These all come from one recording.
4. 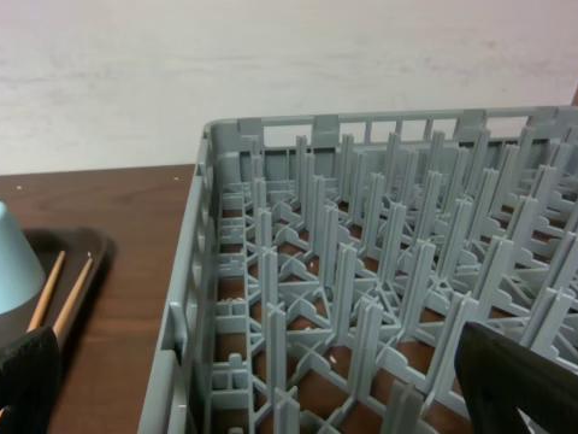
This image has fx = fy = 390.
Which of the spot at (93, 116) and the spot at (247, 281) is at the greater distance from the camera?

The spot at (93, 116)

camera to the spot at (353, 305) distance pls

Around 32.7 centimeters

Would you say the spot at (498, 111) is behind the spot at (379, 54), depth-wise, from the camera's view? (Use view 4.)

No

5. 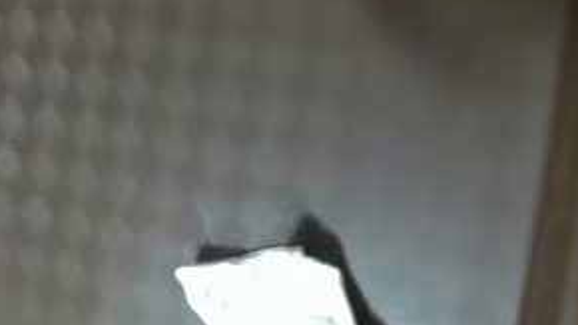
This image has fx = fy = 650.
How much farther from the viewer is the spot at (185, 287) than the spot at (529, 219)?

Around 2.9 centimeters

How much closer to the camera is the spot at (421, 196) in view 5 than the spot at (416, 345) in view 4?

10.3 centimeters

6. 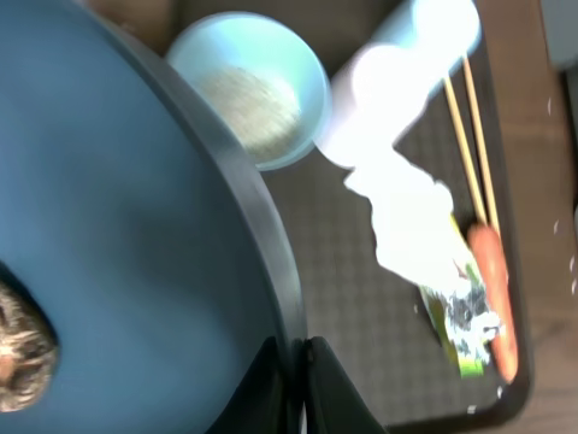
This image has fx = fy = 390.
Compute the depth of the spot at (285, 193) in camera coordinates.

Around 32.7 centimeters

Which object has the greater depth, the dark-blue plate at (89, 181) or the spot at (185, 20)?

The spot at (185, 20)

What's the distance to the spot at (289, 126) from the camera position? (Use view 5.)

Around 21.1 centimeters

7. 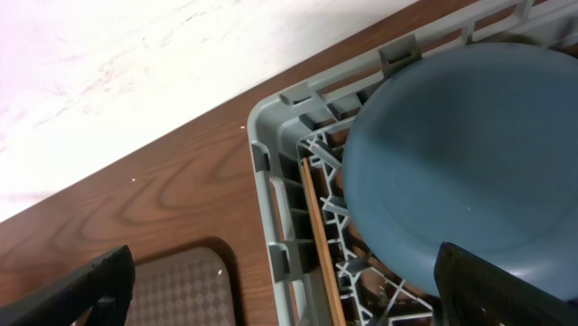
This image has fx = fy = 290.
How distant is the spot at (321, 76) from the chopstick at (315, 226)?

Around 15.2 centimeters

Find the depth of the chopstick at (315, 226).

Around 31.1 centimeters

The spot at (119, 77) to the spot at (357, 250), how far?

Around 33.8 centimeters

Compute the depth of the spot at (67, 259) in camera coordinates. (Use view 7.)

Around 52.7 centimeters

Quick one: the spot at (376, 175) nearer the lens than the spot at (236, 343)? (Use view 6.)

No

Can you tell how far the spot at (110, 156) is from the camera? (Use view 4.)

Around 56.9 centimeters

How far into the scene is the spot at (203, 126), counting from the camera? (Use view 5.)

Around 22.1 centimeters

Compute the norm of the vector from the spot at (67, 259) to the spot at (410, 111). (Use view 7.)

Around 61.9 centimeters

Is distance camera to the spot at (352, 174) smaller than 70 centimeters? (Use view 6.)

Yes

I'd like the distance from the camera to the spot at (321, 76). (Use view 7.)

Around 25.9 centimeters

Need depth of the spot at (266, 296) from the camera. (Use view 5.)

Around 20.8 centimeters

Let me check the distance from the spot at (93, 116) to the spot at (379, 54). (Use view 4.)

Around 41.2 centimeters

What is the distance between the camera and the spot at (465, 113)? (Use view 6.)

Around 37.1 centimeters

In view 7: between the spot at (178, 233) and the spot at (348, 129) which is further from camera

The spot at (178, 233)

